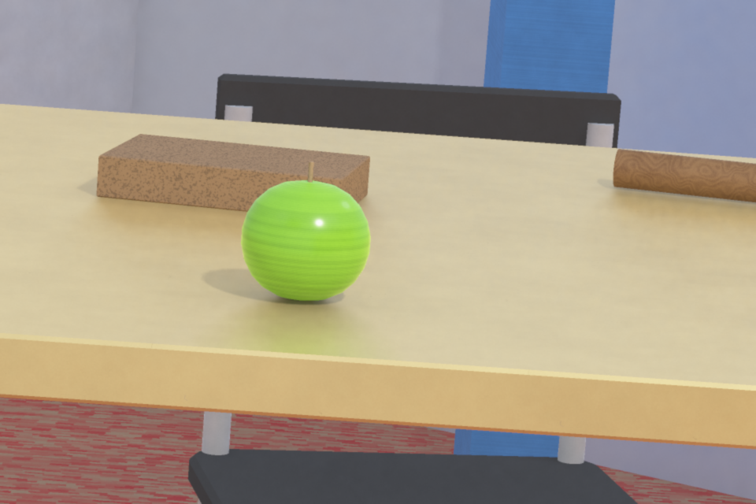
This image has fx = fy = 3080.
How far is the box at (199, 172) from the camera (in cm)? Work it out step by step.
Physical size ≈ 16.9 cm
Edges: (98, 163), (366, 189)
Apparent size = √((366 − 98)² + (189 − 163)²) = 269 px
Depth = focal length × physical size / apparent size = 3080 × 16.9 / 269 = 193.5 cm
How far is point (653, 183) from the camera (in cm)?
198.2
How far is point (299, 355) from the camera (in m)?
1.410
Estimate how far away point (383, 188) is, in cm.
192.3
